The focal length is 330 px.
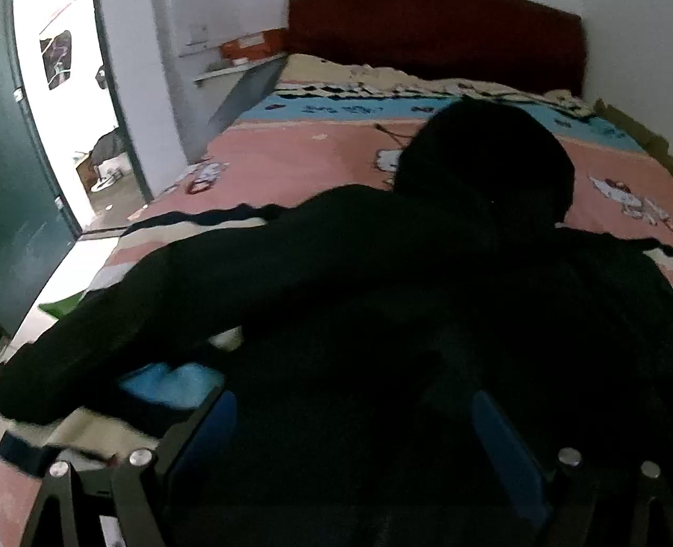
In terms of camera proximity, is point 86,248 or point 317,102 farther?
point 86,248

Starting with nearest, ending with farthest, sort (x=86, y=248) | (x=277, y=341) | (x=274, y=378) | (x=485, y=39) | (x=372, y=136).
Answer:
(x=274, y=378) → (x=277, y=341) → (x=372, y=136) → (x=485, y=39) → (x=86, y=248)

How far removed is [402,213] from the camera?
0.367 meters

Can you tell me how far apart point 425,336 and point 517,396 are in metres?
0.089

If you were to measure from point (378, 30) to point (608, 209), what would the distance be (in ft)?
4.082

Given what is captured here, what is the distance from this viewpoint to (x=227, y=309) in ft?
0.928

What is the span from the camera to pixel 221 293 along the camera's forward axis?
0.927ft

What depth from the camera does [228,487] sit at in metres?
0.166

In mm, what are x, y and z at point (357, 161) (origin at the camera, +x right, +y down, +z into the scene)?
(39, -219, 609)

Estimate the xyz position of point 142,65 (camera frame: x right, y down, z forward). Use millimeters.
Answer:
(-720, -778, 854)

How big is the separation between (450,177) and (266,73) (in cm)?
127.7

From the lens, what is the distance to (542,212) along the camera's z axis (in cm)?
38.6

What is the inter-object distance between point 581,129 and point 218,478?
4.562ft

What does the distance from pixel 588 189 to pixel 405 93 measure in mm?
772

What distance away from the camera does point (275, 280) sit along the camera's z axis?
295 mm

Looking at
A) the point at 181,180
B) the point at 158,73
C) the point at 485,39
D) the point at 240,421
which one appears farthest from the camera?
the point at 485,39

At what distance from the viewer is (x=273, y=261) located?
0.307 meters

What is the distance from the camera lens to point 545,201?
0.398m

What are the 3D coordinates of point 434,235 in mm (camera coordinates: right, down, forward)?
(108, -43, 348)

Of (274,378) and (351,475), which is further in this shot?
(274,378)

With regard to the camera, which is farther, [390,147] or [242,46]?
[242,46]

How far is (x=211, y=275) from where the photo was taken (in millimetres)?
286

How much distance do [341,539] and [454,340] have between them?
6.83 inches
